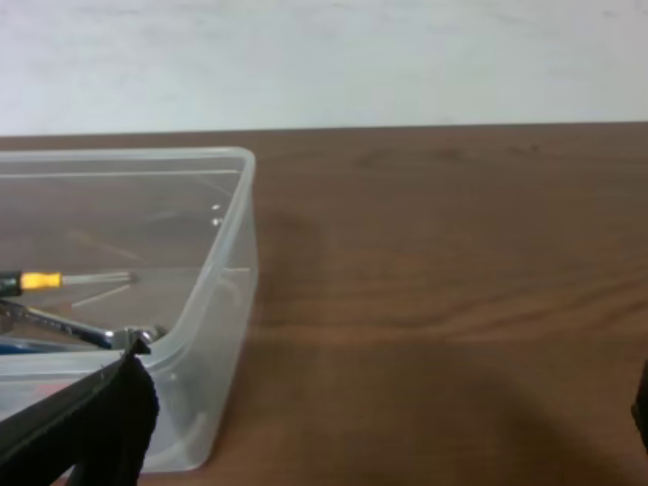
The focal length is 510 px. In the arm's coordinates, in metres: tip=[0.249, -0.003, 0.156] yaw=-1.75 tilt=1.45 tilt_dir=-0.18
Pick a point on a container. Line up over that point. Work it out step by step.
Container: at (78, 211)
Going straight down, the gripper lands: below the image
Error right in the image ≈ -0.222 m
Error up in the image ≈ 0.237 m
Image right, in the arm's axes = (cos(yaw), sin(yaw)) = (cos(-1.75), sin(-1.75)) = (-0.178, -0.984)
Image up, in the arm's axes = (-sin(yaw), cos(yaw)) = (0.984, -0.178)
Move = error right × image right + error up × image up = -0.222 × (-0.178, -0.984) + 0.237 × (0.984, -0.178) = (0.273, 0.176) m
Goal = tip + move = (0.249, -0.003) + (0.273, 0.176) = (0.522, 0.173) m
Distance to move = √(0.273² + 0.176²) = 0.325 m
Lined up already (within 0.02 m)? 0.325 ≥ 0.02, so no
